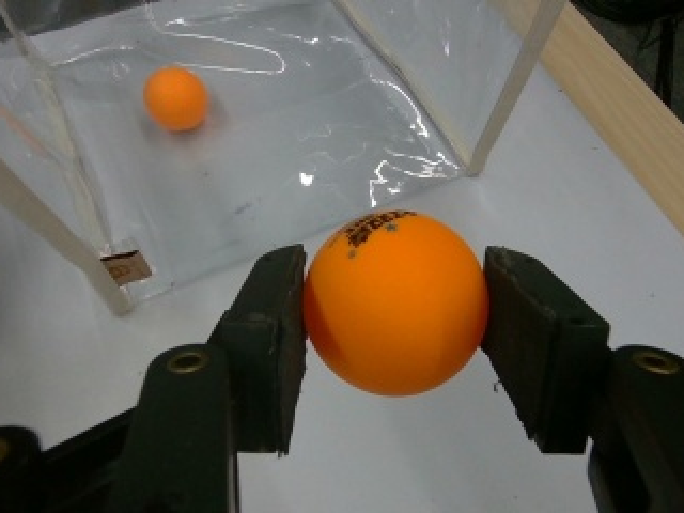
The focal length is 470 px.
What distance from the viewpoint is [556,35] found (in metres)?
0.41

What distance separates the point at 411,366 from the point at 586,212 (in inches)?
11.30

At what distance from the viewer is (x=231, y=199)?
30.3 cm

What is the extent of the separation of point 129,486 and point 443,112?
1.089 feet

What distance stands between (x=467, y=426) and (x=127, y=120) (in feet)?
0.97

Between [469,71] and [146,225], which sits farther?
[469,71]

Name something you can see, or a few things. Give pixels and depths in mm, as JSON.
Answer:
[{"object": "orange ball", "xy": [396, 302], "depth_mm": 73}]

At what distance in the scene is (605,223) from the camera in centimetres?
30.9

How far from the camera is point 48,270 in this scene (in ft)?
0.91

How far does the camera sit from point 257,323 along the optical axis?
69 mm

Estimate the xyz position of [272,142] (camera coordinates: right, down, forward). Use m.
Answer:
(-0.048, -0.079, 0.322)

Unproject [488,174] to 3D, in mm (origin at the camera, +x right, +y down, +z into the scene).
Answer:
(102, -57, 321)

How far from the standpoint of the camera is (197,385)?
62 millimetres

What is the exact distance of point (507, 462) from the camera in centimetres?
24.4

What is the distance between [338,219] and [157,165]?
126mm

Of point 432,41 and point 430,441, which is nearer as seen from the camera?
point 430,441

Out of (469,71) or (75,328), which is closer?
(75,328)

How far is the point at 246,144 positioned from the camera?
0.32m
